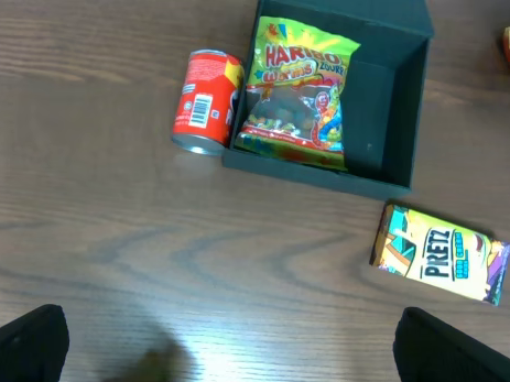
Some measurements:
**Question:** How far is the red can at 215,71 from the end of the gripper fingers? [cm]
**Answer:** Approx. 34.8 cm.

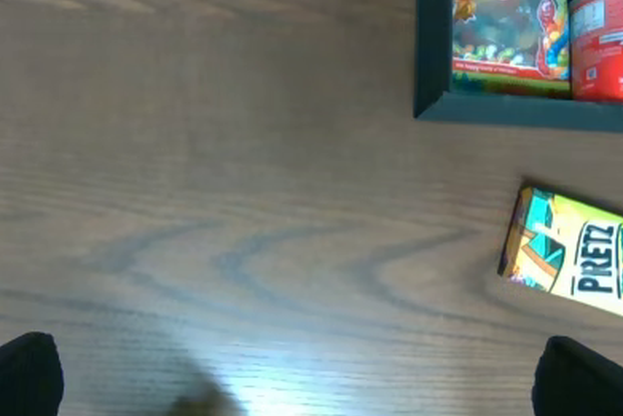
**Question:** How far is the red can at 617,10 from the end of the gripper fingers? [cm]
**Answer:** Approx. 42.9 cm.

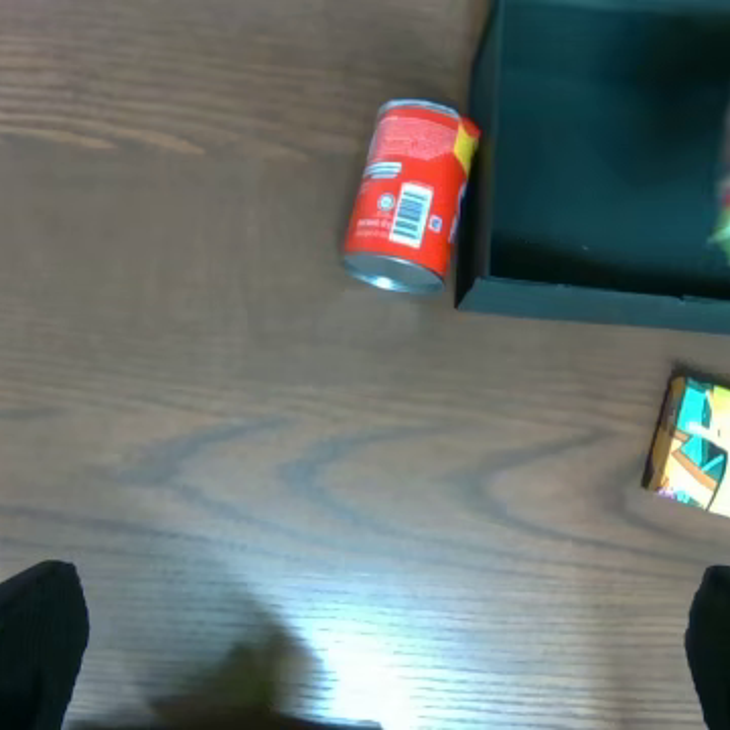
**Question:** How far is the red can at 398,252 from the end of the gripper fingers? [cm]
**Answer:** Approx. 30.4 cm.

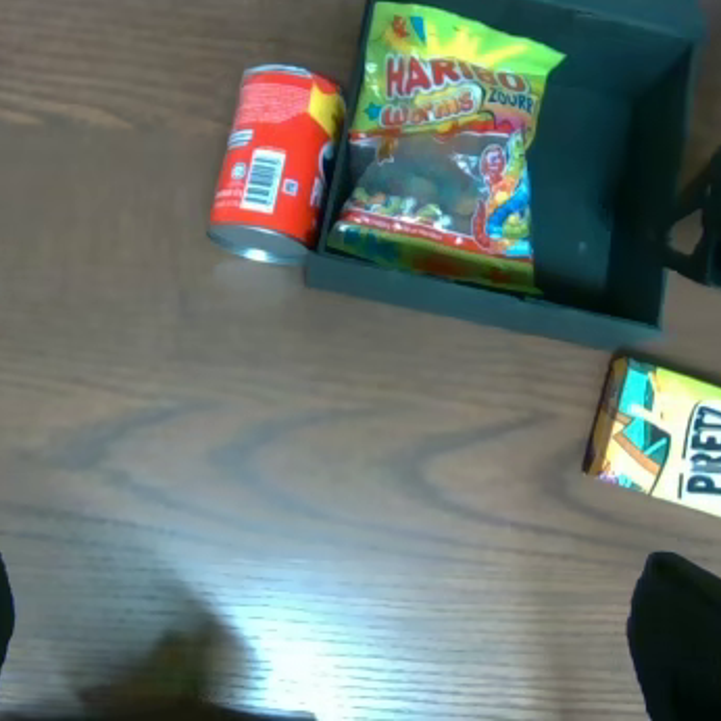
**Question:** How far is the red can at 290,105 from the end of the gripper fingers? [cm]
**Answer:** Approx. 34.9 cm.

